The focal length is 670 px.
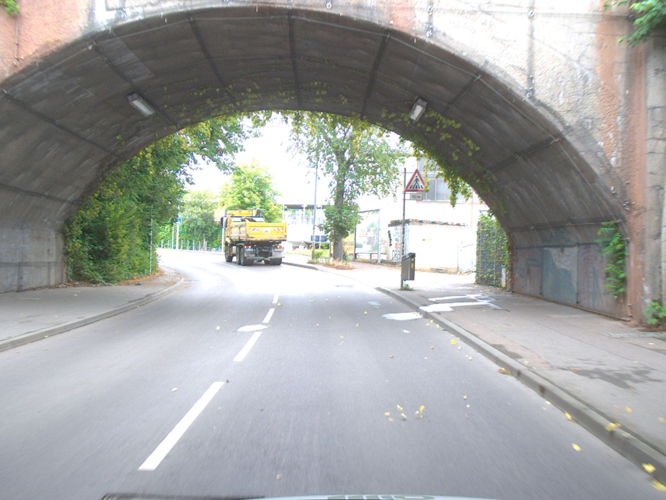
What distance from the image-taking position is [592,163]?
492 inches

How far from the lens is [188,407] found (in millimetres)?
6502

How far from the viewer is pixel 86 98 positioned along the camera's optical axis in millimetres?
15046

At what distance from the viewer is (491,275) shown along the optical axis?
79.4ft

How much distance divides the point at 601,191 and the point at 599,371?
597cm

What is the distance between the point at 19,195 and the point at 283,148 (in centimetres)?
2174

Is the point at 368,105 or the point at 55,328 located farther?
the point at 368,105

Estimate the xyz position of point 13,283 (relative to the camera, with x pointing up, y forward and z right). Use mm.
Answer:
(-815, 17593, -8272)

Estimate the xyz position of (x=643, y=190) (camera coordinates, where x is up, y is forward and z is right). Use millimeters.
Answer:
(1049, 12361, 5759)

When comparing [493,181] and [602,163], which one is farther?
[493,181]

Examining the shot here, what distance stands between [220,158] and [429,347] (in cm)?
2152

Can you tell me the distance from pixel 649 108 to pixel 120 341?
33.3 ft

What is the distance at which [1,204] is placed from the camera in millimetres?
16245

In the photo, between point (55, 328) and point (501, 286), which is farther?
point (501, 286)

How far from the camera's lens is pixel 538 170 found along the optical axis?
1512 centimetres

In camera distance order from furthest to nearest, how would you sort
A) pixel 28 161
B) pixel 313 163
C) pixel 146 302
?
pixel 313 163 > pixel 146 302 > pixel 28 161

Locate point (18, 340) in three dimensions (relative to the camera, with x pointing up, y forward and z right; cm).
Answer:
(-133, 1048, -486)

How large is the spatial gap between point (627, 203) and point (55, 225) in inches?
611

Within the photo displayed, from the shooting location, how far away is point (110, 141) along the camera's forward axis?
18.2 meters

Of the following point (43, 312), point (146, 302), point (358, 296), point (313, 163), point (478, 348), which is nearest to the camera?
point (478, 348)

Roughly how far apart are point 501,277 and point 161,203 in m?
16.2

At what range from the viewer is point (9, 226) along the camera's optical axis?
56.4 feet

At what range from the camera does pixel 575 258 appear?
15.8 metres
